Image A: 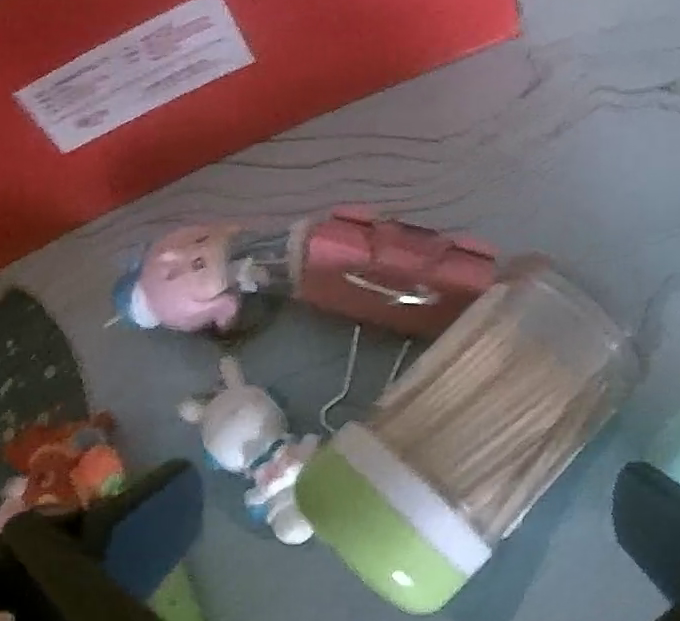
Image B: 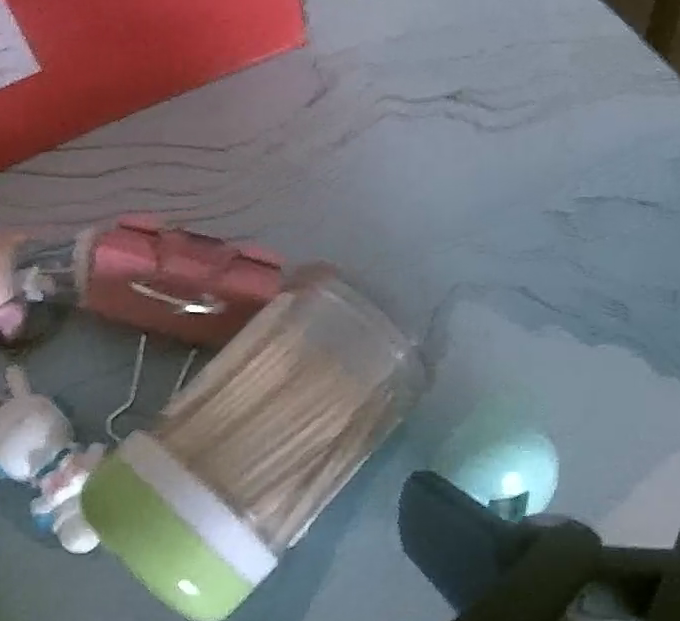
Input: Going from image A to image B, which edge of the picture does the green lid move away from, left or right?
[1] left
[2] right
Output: [2] right
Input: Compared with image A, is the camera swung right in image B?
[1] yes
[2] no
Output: [1] yes
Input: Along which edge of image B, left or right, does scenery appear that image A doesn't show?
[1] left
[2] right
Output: [2] right
